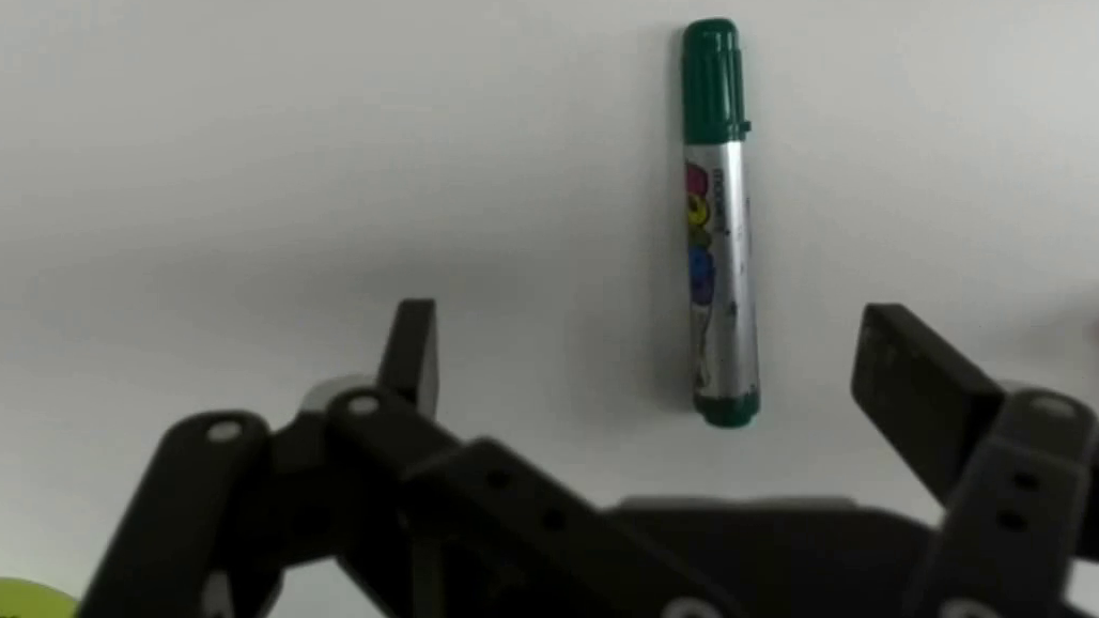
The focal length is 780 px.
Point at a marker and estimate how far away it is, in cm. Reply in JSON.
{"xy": [721, 255], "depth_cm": 22.1}
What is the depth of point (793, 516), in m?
0.095
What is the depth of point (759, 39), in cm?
21.8
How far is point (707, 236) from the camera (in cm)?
22.1
